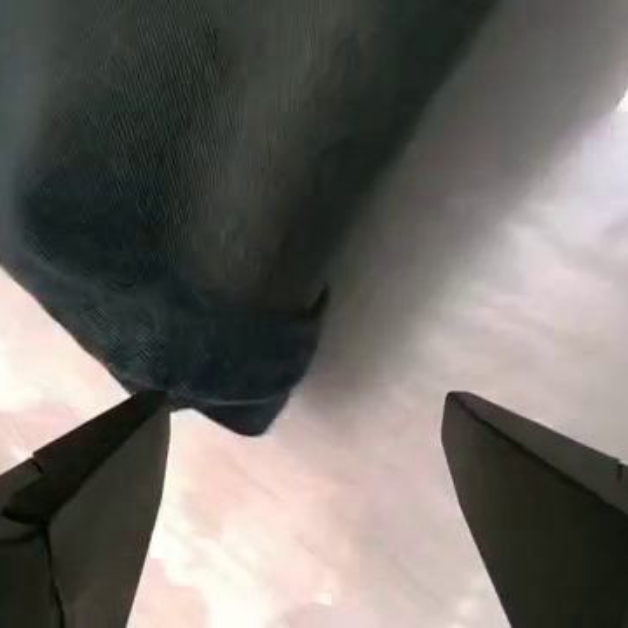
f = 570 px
How much should the hand move in the plane perpendicular to the gripper's axis to point right at the garment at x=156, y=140?
=> Left by 33 mm / up by 48 mm
how far till the fingertips are even with the garment
=> 41 mm
